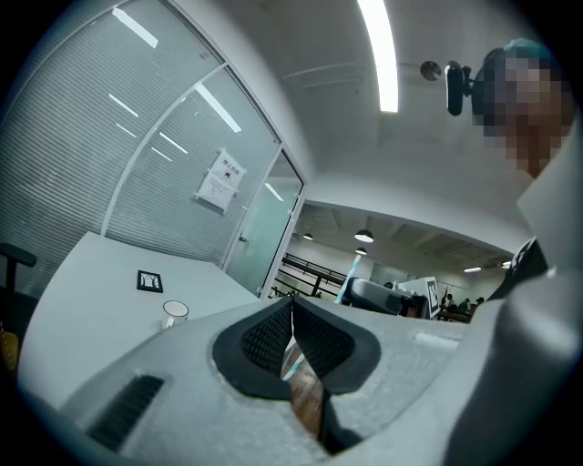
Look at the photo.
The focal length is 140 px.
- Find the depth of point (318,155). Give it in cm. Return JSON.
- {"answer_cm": 251.7}
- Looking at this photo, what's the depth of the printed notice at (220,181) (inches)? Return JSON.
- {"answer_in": 43.4}
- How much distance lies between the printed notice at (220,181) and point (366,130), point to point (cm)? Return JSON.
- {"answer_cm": 254.9}
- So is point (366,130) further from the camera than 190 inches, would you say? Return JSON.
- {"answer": false}
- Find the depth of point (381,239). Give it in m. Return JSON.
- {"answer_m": 6.137}
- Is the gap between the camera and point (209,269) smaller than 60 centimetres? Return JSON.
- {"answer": false}
